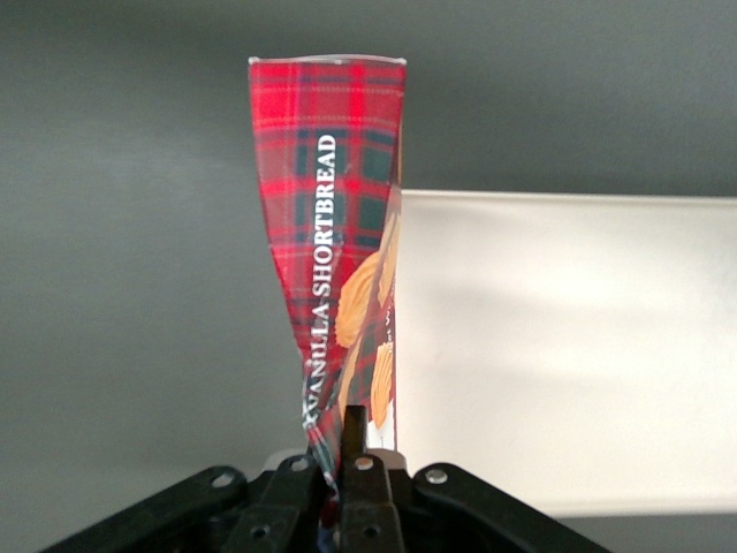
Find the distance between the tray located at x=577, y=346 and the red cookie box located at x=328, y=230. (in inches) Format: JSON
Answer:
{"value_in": 12.3}
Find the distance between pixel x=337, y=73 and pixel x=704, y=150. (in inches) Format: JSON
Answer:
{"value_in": 14.5}
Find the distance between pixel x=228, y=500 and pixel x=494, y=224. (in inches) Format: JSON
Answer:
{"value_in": 11.5}
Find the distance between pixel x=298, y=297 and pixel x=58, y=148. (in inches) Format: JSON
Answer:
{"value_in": 12.3}
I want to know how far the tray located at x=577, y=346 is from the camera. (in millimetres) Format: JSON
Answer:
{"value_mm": 362}
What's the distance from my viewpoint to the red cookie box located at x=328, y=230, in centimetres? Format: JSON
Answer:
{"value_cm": 11.2}
